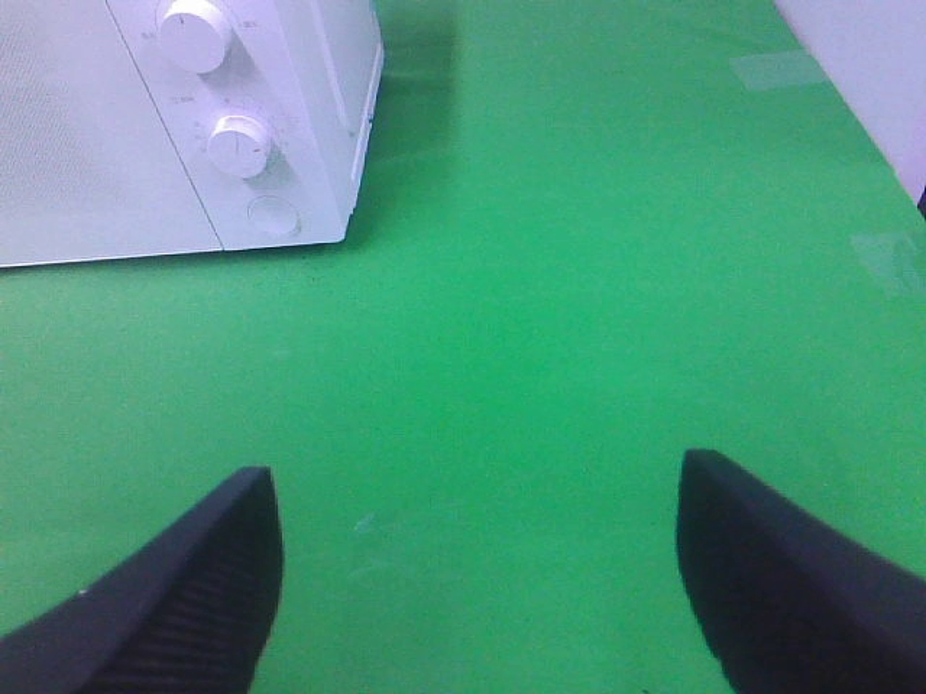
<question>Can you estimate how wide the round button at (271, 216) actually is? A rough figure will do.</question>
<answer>approx. 3 centimetres</answer>
